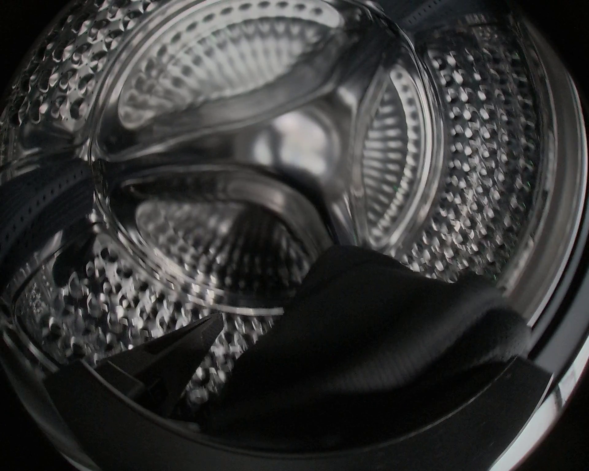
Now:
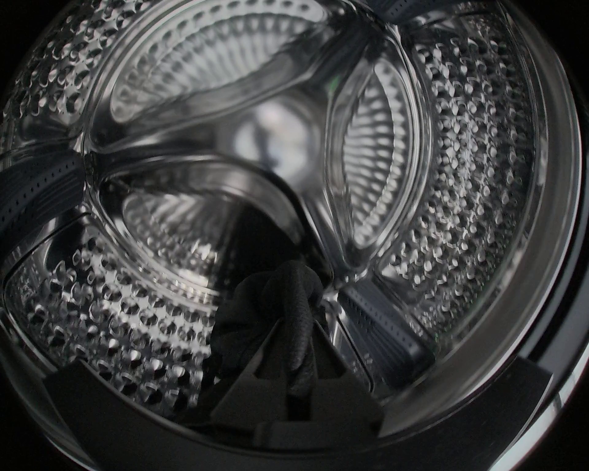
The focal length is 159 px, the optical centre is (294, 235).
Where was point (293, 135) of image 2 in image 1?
[312, 141]
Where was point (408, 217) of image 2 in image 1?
[419, 219]
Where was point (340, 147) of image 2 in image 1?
[361, 150]
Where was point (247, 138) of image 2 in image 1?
[266, 145]
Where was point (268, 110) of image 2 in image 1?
[288, 118]
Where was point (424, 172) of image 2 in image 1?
[436, 176]
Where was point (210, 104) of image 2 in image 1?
[227, 113]
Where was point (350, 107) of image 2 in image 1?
[369, 114]
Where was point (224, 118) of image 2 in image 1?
[242, 125]
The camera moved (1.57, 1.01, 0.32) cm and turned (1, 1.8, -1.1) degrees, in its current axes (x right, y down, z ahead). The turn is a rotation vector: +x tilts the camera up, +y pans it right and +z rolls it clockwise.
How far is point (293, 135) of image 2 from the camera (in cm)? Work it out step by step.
Same point in image 1: (312, 141)
Lens distortion: too large to triangulate
Estimated depth ≈ 14.0 cm
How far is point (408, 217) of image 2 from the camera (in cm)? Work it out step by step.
Same point in image 1: (419, 219)
Lens distortion: too large to triangulate
Estimated depth ≈ 23.5 cm
